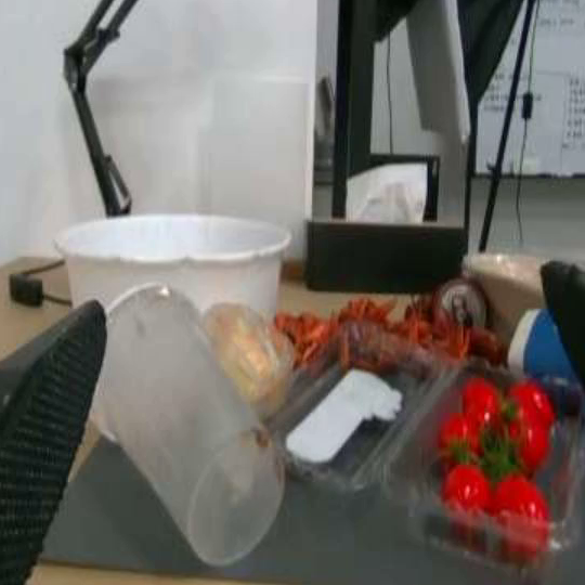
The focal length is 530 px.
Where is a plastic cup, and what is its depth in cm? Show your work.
Pixel: (180, 419)
Edge pixels: (129, 457), (239, 393)
Span in pixels = √((239 − 129)² + (457 − 393)²) = 127 px
Physical span ≈ 6.7 cm
Depth = focal length × physical span ÷ span in pixels = 530 × 6.7 ÷ 127 = 28.0 cm
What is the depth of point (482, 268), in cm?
53.5
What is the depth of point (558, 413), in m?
0.396
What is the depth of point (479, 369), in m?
0.427
